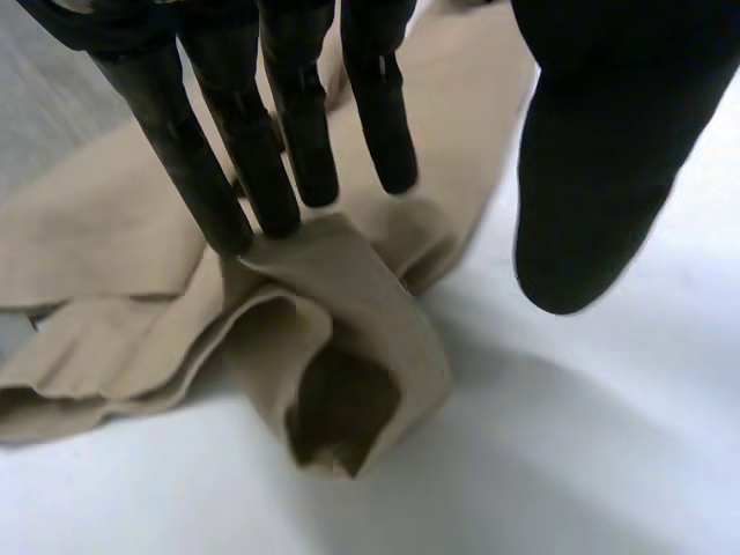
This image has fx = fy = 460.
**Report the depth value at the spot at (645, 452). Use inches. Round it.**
7

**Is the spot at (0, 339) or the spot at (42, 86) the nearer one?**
spot at (0, 339)

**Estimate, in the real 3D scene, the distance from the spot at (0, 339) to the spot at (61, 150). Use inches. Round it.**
18

